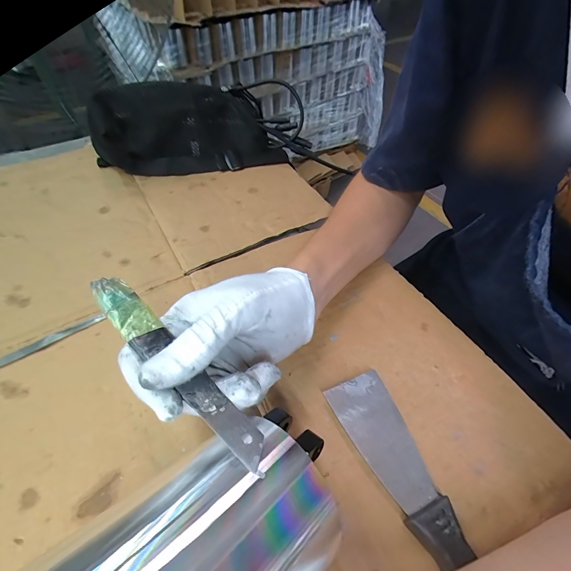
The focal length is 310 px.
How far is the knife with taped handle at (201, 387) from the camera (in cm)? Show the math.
Endpoints: (91, 281), (264, 474)
True span ≈ 14.1 cm
Span in the image = √((264 − 91)² + (474 − 281)²) = 259 px
Distance from the camera = focal length × true span ÷ span in the image = 310 × 14.1 ÷ 259 = 16.9 cm
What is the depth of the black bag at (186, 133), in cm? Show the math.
Endpoints: (89, 134), (261, 123)
True span ≈ 22.7 cm
Span in the image = √((261 − 89)² + (134 − 123)²) = 172 px
Distance from the camera = focal length × true span ÷ span in the image = 310 × 22.7 ÷ 172 = 40.9 cm
